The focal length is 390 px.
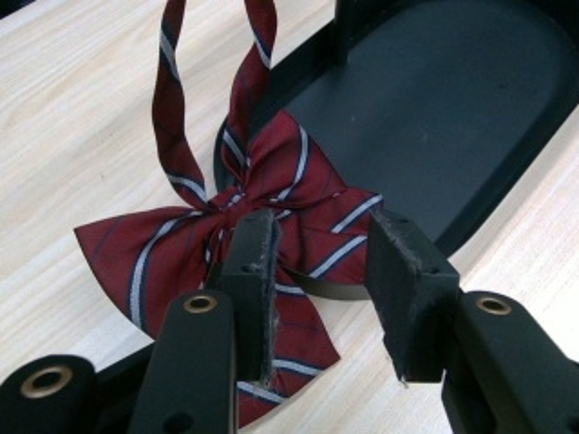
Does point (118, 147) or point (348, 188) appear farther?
point (118, 147)

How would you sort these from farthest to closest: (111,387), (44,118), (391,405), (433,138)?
(44,118) > (433,138) > (391,405) > (111,387)

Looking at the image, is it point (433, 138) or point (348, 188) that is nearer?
point (348, 188)

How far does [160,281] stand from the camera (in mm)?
165

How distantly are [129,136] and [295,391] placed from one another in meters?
0.198

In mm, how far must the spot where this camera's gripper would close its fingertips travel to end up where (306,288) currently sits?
98

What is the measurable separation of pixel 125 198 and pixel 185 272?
0.103m

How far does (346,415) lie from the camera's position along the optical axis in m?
0.189

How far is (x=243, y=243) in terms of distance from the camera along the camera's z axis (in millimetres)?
88

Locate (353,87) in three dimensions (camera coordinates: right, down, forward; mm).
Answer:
(45, -91, 277)

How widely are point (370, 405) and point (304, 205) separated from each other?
0.104 m

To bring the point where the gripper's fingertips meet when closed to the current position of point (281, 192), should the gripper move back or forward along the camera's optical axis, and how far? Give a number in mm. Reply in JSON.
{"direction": "forward", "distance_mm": 90}

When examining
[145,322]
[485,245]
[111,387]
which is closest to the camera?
[111,387]

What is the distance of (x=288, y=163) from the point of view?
20.5 centimetres

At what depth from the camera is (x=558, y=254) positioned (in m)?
0.221

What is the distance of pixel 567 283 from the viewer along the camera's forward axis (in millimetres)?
213

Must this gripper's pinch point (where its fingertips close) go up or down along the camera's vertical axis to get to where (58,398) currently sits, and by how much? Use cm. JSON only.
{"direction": "down", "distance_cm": 1.7}

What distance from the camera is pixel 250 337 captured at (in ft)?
0.252

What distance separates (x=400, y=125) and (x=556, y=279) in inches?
5.04

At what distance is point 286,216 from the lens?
0.200 meters

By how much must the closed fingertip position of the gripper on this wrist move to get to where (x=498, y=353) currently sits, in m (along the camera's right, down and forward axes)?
(0.022, 0.013, -0.056)

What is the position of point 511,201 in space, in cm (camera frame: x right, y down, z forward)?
(13.4, -0.9, 23.6)

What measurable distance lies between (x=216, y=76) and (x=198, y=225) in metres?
0.160

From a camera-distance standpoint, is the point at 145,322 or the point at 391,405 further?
the point at 391,405

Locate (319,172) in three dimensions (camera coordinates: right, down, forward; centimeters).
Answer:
(1.6, -2.4, 21.0)

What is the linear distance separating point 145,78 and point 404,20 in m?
0.203

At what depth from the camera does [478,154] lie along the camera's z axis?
249 mm
